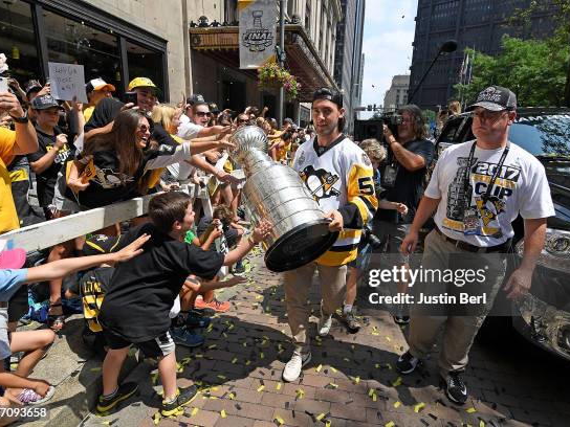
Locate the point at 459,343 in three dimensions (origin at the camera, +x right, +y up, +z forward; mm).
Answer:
(1311, -979, 2555)

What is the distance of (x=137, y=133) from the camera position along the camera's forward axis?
2.83 meters

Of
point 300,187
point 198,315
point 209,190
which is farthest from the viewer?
point 209,190

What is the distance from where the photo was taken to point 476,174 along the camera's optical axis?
229cm

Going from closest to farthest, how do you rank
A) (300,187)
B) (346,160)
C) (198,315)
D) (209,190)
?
(300,187), (346,160), (198,315), (209,190)

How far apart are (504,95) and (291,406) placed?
8.35 feet

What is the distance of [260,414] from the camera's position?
7.87ft

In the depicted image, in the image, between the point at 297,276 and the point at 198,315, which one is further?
the point at 198,315

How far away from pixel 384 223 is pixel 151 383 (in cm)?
280

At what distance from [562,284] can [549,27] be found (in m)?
61.0

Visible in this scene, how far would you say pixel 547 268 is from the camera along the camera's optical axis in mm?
2375

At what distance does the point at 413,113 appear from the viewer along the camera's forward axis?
12.0ft

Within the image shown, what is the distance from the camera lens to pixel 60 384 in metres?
2.37

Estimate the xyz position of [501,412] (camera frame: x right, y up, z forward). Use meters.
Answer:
(1.56, -1.44, 2.44)

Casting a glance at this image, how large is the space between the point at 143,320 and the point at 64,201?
167 centimetres

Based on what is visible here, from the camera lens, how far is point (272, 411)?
2427mm

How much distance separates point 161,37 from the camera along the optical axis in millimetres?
10609

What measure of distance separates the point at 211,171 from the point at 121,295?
68.1 inches

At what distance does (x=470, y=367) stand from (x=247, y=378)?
192 centimetres

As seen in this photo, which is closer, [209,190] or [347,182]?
[347,182]

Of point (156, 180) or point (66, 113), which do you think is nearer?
point (156, 180)

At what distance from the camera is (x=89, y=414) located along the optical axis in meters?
2.39

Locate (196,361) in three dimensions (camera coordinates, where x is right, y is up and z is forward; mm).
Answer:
(-736, -1238, 2931)
